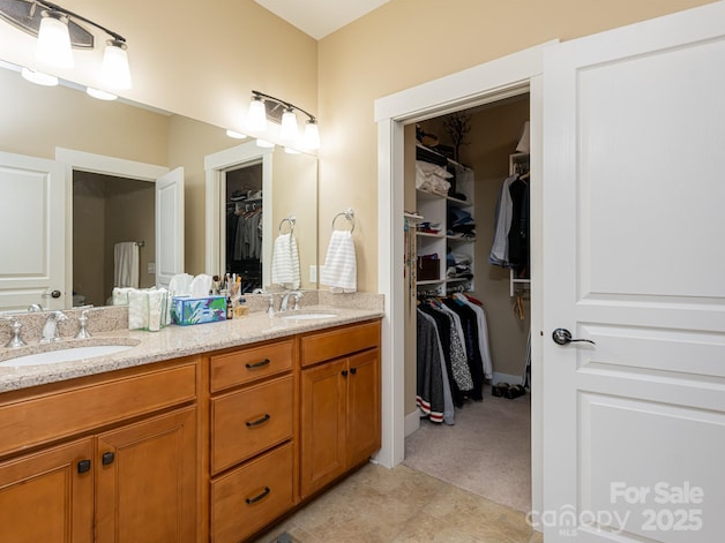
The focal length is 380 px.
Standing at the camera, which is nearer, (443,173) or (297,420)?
(297,420)

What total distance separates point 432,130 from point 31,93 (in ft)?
9.74

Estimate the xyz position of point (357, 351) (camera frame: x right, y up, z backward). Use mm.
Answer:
(-28, -434, -2066)

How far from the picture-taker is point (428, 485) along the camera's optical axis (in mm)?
2042

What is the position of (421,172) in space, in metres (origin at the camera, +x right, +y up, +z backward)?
(0.47, 0.78, -3.00)

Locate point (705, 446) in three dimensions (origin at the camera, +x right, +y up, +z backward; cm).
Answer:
(116, -59, -129)

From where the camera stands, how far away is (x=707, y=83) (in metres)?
1.27

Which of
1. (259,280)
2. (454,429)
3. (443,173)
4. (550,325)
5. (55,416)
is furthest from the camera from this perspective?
(443,173)

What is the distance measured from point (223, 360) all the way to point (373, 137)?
155 cm

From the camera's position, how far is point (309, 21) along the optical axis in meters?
2.42

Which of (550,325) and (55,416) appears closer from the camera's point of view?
(55,416)

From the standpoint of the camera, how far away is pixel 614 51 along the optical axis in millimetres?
1400

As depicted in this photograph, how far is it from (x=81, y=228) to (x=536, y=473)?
2244 mm

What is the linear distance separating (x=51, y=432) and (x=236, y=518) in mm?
775

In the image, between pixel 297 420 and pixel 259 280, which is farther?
pixel 259 280

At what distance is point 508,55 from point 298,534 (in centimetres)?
236

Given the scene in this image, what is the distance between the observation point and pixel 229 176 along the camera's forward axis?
2.17 m

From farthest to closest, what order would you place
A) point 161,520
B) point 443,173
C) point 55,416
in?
point 443,173 → point 161,520 → point 55,416

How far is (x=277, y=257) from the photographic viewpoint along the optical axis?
2.40m

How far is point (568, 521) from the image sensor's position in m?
1.51

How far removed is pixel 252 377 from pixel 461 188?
2.98 metres

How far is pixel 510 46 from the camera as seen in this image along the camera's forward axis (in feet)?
5.83

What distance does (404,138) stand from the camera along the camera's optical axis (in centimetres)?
252
